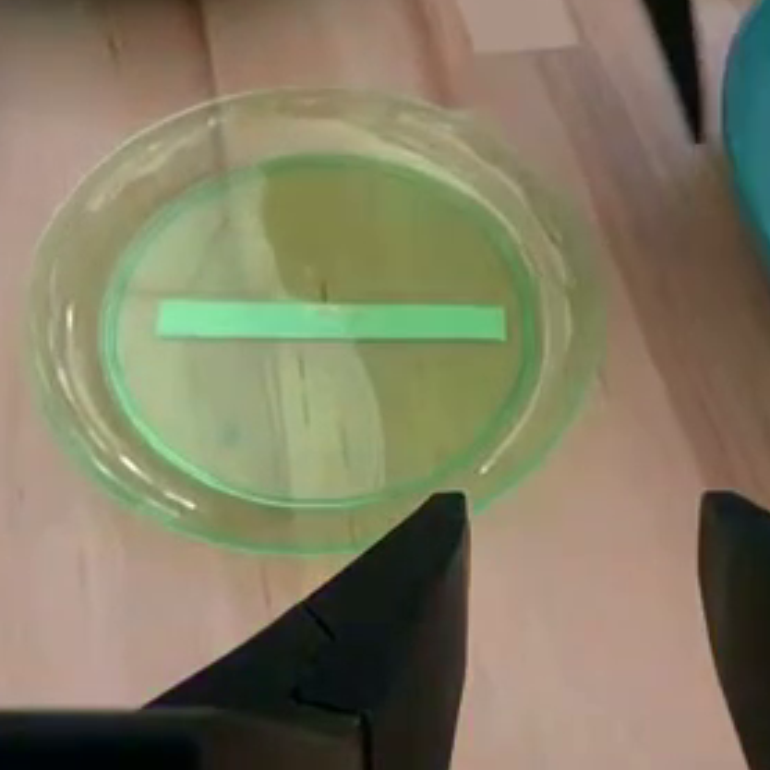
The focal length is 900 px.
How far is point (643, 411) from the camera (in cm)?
25.5
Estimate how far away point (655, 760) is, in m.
0.209
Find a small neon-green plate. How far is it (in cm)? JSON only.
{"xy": [317, 311], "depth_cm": 25.8}
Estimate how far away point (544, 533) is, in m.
0.233
